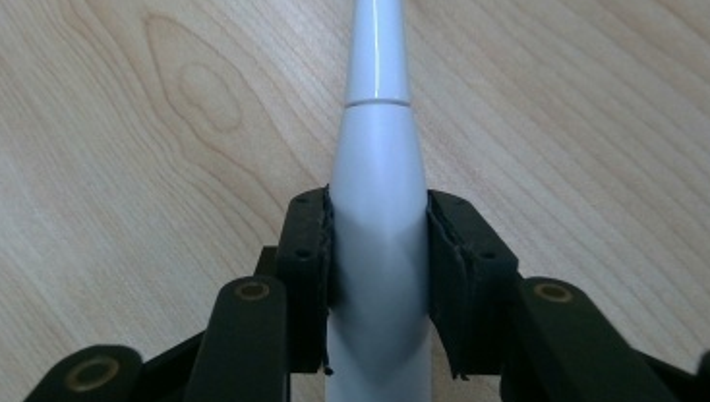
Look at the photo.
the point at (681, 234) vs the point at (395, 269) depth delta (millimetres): 29
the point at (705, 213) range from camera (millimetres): 119
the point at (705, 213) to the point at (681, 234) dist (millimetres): 9
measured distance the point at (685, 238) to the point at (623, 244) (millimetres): 17
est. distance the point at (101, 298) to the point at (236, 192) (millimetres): 51
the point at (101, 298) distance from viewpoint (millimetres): 120
